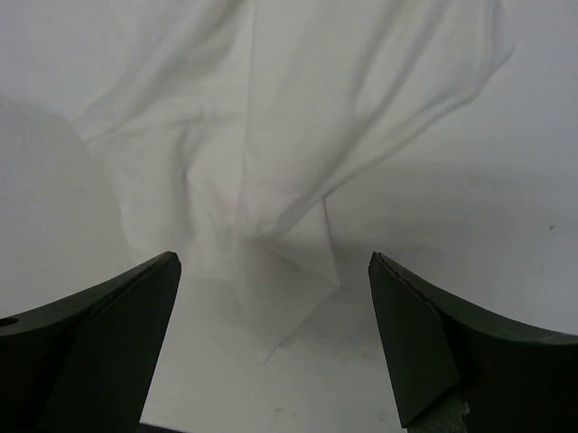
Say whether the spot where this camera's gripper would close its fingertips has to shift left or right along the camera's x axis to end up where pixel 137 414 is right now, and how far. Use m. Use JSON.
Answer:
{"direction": "left", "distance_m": 0.042}

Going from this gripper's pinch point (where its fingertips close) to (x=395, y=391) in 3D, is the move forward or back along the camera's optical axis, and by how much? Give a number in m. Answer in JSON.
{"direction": "back", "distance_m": 0.033}

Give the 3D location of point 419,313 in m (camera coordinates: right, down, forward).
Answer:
(0.035, 0.025, 0.095)

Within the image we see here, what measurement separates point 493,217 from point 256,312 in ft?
0.537

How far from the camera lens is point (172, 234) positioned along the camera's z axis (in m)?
0.248

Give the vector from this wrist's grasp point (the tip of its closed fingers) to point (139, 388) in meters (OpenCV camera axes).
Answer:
(-0.041, 0.036, -0.038)

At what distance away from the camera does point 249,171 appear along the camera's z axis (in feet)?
0.733

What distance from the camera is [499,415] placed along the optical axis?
0.063 m

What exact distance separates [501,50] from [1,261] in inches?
15.10

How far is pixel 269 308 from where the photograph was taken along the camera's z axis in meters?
0.249

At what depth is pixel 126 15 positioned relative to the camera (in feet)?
0.694

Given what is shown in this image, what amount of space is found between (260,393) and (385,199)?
0.178m

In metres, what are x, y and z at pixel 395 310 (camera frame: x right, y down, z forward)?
(0.035, 0.029, 0.116)

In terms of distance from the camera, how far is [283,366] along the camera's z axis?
26.2 centimetres

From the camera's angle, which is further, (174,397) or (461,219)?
(174,397)

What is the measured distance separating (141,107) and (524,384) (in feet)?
0.781

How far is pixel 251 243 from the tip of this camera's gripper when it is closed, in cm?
9.0

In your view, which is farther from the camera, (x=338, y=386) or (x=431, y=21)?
(x=338, y=386)

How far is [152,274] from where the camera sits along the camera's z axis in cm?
12.0

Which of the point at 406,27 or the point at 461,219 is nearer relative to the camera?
the point at 406,27

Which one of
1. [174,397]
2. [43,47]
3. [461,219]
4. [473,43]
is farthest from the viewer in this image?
[174,397]

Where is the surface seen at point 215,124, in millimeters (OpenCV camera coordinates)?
(-46, -60, 219)

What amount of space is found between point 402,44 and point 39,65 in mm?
231

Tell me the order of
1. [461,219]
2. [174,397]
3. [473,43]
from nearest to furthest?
[473,43], [461,219], [174,397]

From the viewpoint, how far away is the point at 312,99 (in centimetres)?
20.4

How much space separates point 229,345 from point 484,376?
0.747ft

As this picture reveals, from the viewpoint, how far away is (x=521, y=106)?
18.3 cm
